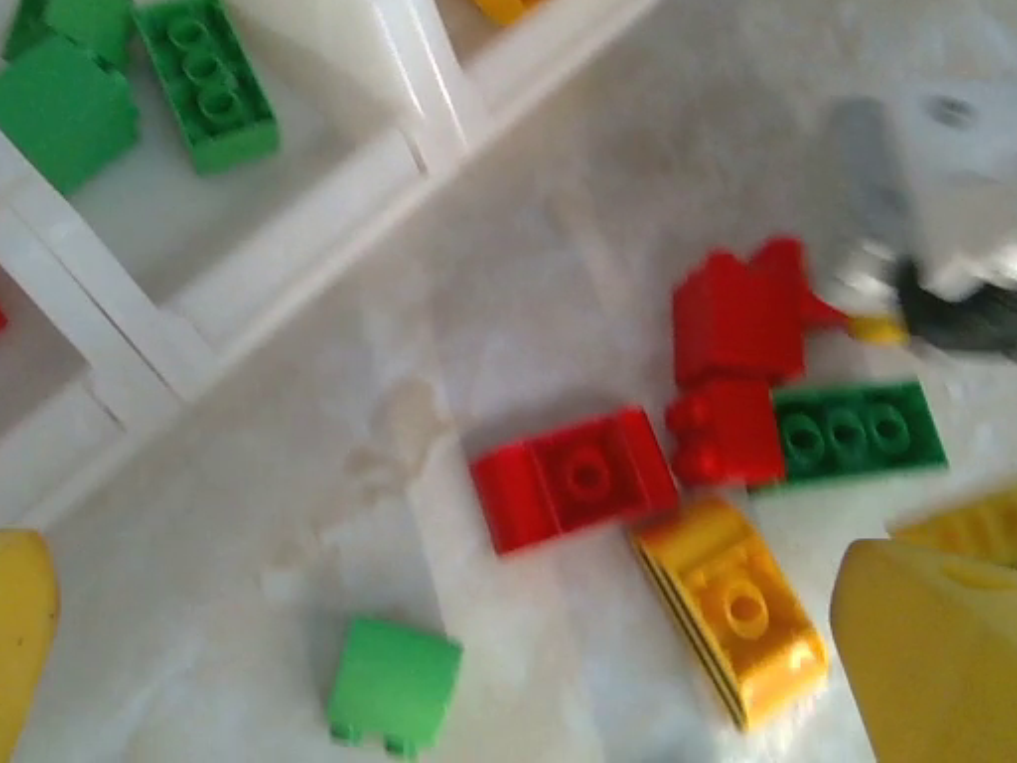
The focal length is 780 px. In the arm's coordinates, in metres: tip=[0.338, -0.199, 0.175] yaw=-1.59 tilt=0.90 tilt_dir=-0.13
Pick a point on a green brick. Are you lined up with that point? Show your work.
Green brick: at (394, 678)
Spot straight below the gripper: (374, 619)
Gap right in the picture ≈ 0.005 m
Gap up in the picture ≈ -0.015 m
Picture right, in the arm's axes = (cos(yaw), sin(yaw)) = (cos(-1.59), sin(-1.59)) = (-0.019, -1.000)
Picture up, in the arm's axes = (-sin(yaw), cos(yaw)) = (1.000, -0.019)
Move = gap right × picture right + gap up × picture up = 0.005 × (-0.019, -1.000) + (-0.015) × (1.000, -0.019) = (-0.015, -0.005) m
New position = tip + move = (0.338, -0.199) + (-0.015, -0.005) = (0.323, -0.204) m
Distance to move = √((-0.015)² + (-0.005)²) = 0.016 m
Lined up (within 0.02 m)? 0.016 < 0.02, so yes
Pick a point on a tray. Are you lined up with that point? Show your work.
Tray: at (410, 138)
Spot straight below the gripper: (374, 619)
Gap right in the picture ≈ 0.004 m
Gap up in the picture ≈ 0.142 m
Picture right, in the arm's axes = (cos(yaw), sin(yaw)) = (cos(-1.59), sin(-1.59)) = (-0.019, -1.000)
Picture up, in the arm's axes = (-sin(yaw), cos(yaw)) = (1.000, -0.019)
Move = gap right × picture right + gap up × picture up = 0.004 × (-0.019, -1.000) + 0.142 × (1.000, -0.019) = (0.142, -0.007) m
New position = tip + move = (0.338, -0.199) + (0.142, -0.007) = (0.480, -0.206) m
Distance to move = √(0.142² + (-0.007)²) = 0.142 m
Lined up (within 0.02 m)? 0.142 ≥ 0.02, so no
